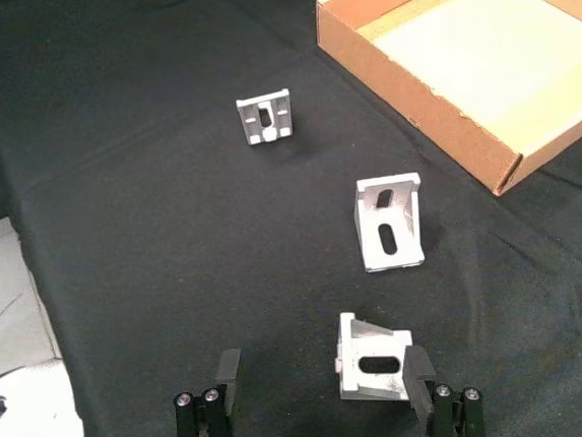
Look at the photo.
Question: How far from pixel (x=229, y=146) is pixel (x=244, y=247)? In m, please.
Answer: Approx. 0.085 m

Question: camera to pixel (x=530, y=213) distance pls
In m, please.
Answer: Approx. 0.256 m

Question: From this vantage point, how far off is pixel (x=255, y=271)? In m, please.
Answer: Approx. 0.248 m

